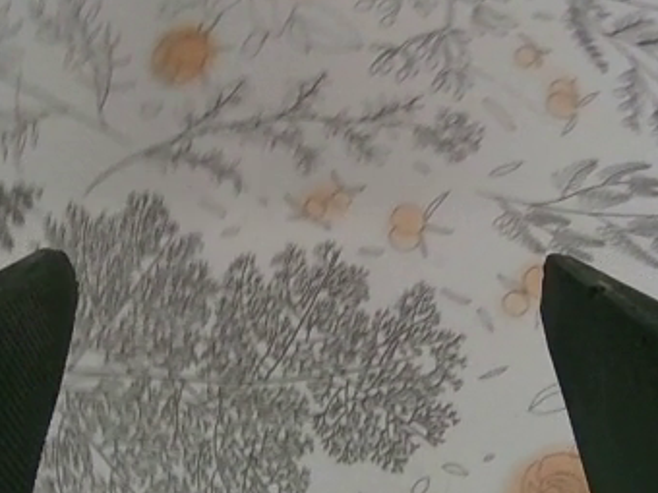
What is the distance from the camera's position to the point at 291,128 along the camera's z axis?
250 mm

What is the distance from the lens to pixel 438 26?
10.10 inches

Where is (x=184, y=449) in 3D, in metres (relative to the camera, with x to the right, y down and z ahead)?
(-0.045, 0.063, 0.241)

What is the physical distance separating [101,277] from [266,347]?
0.057 meters

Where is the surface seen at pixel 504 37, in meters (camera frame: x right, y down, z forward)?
(0.060, -0.072, 0.258)

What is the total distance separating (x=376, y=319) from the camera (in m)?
0.248

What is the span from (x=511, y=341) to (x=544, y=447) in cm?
3.4

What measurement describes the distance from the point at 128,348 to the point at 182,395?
2.3 cm

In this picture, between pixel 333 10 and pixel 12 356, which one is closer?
pixel 12 356

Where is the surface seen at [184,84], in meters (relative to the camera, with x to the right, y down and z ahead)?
(-0.048, -0.054, 0.249)

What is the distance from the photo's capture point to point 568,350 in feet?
0.447

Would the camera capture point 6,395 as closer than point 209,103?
Yes

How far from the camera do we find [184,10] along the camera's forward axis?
250mm

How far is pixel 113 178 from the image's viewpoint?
24.5 cm

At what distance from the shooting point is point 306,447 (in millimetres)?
244

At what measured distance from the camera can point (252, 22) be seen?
0.252 meters

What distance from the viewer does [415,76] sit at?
25.5 centimetres

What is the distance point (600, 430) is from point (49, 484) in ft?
0.586

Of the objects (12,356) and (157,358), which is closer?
(12,356)

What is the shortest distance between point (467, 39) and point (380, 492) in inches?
5.95

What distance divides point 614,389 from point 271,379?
0.472 ft
